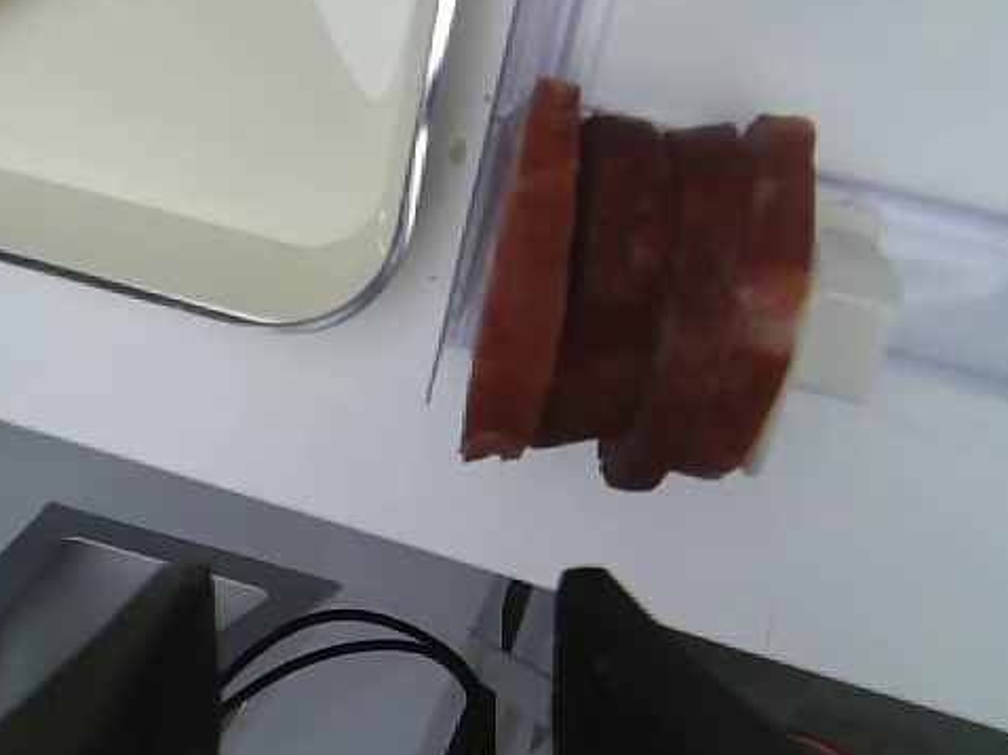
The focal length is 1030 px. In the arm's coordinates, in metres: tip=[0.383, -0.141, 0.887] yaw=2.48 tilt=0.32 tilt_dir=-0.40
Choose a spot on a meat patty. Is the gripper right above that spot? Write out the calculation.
Meat patty: pixel (530, 277)
Where the gripper would land: (486, 425)
Offset right in the image ≈ 0.006 m
Offset up in the image ≈ 0.027 m
Image right, in the arm's axes = (cos(yaw), sin(yaw)) = (cos(2.48), sin(2.48)) = (-0.789, 0.614)
Image up, in the arm's axes = (-sin(yaw), cos(yaw)) = (-0.614, -0.789)
Move = offset right * image right + offset up * image up = 0.006 * (-0.789, 0.614) + 0.027 * (-0.614, -0.789) = (-0.021, -0.018) m
New position = tip + move = (0.383, -0.141) + (-0.021, -0.018) = (0.362, -0.159) m
Distance to move = sqrt((-0.021)^2 + (-0.018)^2) = 0.028 m
Lined up (within 0.02 m)? 0.028 >= 0.02, so no
